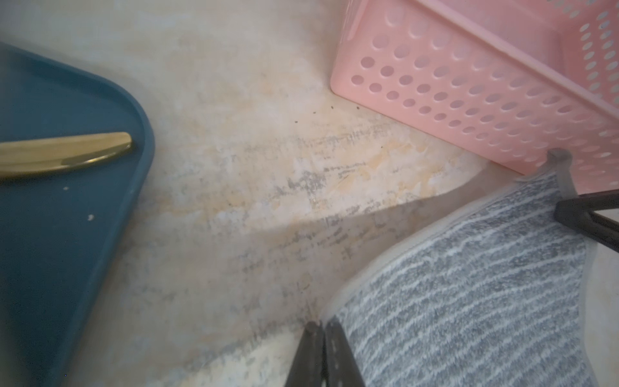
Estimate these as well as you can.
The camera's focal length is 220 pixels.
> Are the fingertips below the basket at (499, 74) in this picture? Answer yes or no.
Yes.
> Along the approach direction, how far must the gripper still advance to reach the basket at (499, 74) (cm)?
About 8.3 centimeters, forward only.
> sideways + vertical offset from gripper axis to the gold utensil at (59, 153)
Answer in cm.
You'd move 12.2 centimeters left and 6.1 centimeters up.
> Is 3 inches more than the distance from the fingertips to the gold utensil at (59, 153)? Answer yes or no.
no
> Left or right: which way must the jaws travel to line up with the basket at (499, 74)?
Going by the photo, right.
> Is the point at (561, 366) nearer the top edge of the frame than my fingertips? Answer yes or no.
No.
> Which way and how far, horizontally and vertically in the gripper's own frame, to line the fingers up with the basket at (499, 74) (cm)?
It's 10.9 centimeters right and 9.3 centimeters up.
